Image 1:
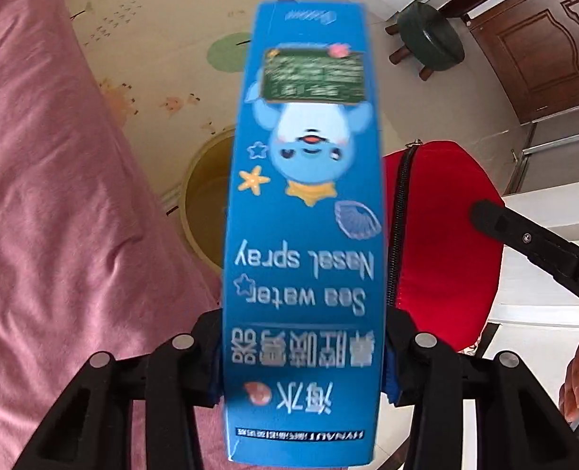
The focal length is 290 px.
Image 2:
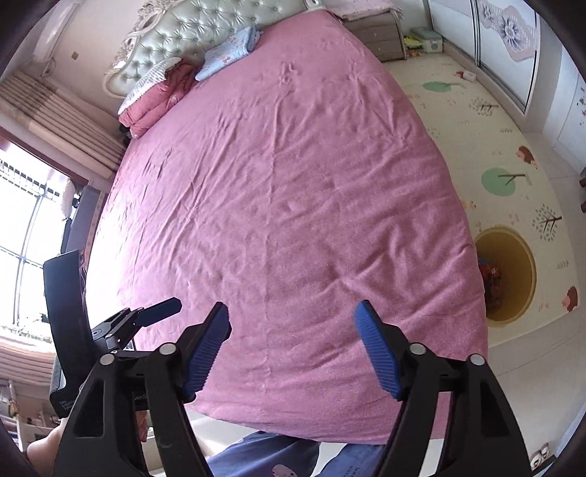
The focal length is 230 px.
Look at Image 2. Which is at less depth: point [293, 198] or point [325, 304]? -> When point [293, 198] and point [325, 304] are compared by distance to the camera, the closer is point [325, 304].
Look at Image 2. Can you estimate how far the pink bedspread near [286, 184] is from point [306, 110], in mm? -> A straight line from point [306, 110] to the pink bedspread near [286, 184] would be 248 mm long.
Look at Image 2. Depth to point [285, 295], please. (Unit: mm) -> The distance from the camera to point [285, 295] comes out to 404 mm.
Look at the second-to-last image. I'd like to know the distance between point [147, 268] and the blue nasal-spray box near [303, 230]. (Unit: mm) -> Measured in 3D, the distance from point [147, 268] to the blue nasal-spray box near [303, 230] is 166 mm.
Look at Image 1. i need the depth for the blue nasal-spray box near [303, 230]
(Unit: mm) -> The blue nasal-spray box near [303, 230] sits 75 mm from the camera.
